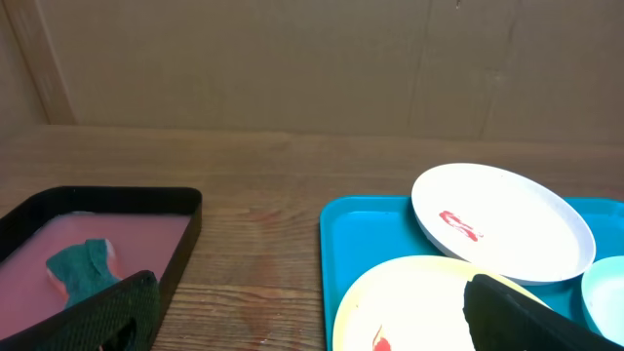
What's the depth of the blue tray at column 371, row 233 in this frame (cm)?
Answer:
36.1 centimetres
Align with the blue tray: left or right?
Answer:
Right
